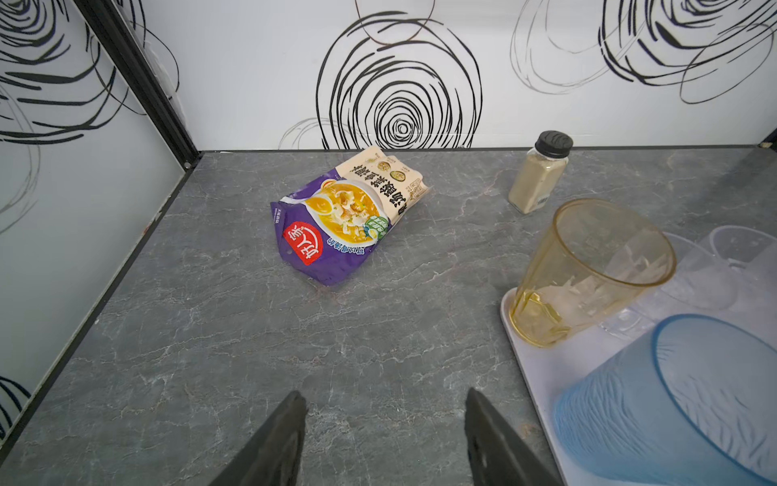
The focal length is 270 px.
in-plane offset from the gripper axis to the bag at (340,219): left 6.2 cm / down 5.6 cm
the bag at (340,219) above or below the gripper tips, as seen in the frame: above
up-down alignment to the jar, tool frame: up 0.1 cm
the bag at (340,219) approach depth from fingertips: 31.0 cm
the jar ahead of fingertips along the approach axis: 31.0 cm
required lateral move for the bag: left
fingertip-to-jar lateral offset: right 21.6 cm
